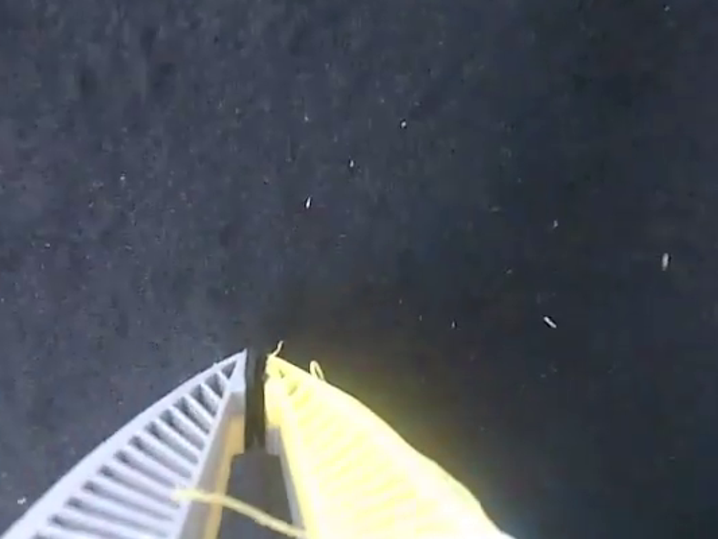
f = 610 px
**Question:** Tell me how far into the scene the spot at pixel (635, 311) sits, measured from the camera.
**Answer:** 5.5in, roughly.

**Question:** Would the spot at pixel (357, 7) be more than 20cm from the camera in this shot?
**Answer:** No.

